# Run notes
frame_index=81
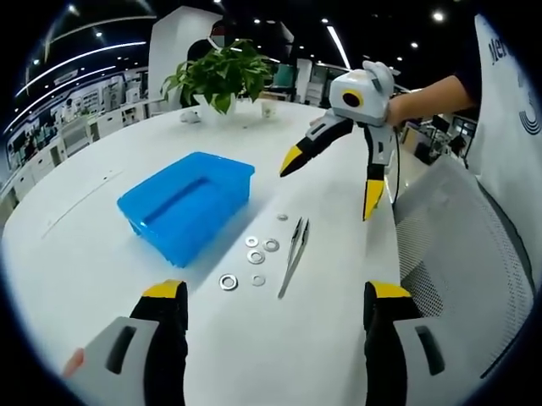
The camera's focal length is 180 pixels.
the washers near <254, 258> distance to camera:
194 mm
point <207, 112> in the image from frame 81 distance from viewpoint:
599 mm
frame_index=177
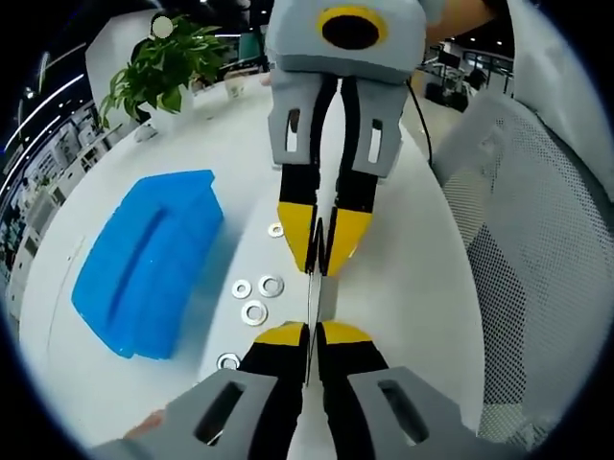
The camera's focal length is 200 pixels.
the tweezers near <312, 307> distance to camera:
137 mm
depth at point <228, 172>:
252 mm
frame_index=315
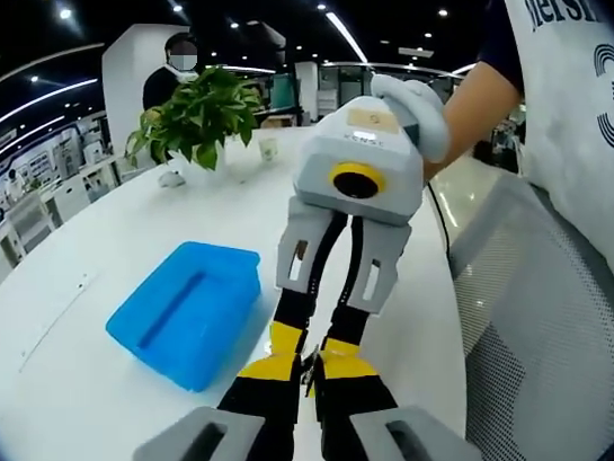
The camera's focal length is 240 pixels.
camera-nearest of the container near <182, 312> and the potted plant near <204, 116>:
the container
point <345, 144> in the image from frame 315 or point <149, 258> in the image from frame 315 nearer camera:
point <345, 144> in the image from frame 315
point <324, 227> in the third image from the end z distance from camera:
245 mm
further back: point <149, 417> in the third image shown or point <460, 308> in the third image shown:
point <460, 308> in the third image shown
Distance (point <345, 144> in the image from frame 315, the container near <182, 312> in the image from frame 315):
267 mm
